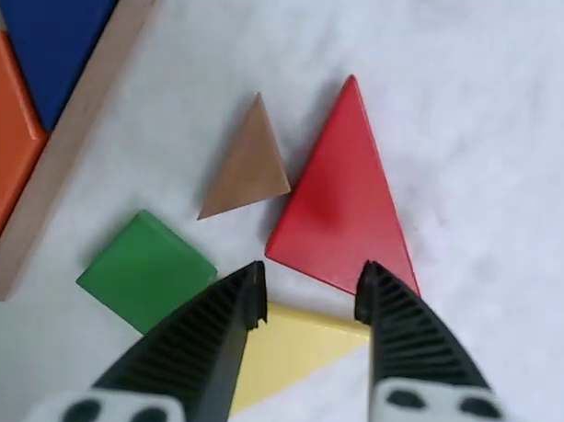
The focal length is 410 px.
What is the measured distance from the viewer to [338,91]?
13.8 centimetres

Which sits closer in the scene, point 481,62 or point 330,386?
point 481,62

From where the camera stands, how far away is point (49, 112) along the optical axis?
13.1cm

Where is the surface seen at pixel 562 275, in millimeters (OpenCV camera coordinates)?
(104, 24, 152)

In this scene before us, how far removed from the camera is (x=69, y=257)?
0.495 feet

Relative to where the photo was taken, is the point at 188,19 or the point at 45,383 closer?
the point at 188,19

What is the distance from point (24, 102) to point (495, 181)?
0.157 m

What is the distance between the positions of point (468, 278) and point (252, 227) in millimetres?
82

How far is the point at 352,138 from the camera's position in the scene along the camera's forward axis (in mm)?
133

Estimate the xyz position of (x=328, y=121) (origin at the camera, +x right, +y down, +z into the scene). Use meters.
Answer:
(0.015, -0.029, 0.133)

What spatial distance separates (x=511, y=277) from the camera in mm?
153

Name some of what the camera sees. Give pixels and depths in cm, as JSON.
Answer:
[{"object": "red triangle", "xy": [340, 204], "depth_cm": 13.9}, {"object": "small brown triangle", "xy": [247, 166], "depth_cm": 13.6}, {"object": "green square", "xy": [148, 268], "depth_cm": 14.2}]

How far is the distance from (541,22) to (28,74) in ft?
0.535

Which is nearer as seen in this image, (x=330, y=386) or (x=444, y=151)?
(x=444, y=151)

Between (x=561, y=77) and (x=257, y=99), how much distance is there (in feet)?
0.334

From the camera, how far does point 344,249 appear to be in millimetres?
143

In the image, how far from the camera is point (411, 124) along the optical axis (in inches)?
5.53

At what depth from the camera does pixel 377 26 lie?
134mm
